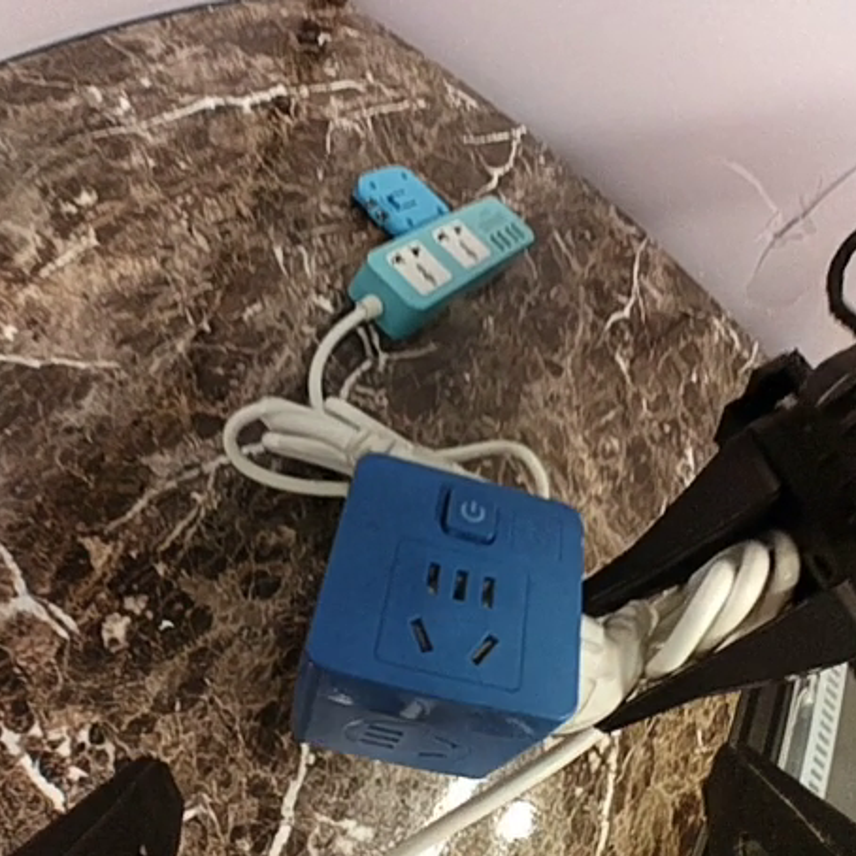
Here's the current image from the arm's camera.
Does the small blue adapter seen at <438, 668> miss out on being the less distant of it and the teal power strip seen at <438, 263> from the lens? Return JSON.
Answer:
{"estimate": "no"}
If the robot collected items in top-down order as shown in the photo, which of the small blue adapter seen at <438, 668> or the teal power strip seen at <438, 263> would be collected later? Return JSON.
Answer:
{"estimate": "the small blue adapter"}
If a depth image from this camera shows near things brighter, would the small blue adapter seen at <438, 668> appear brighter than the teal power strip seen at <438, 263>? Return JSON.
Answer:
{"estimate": "yes"}
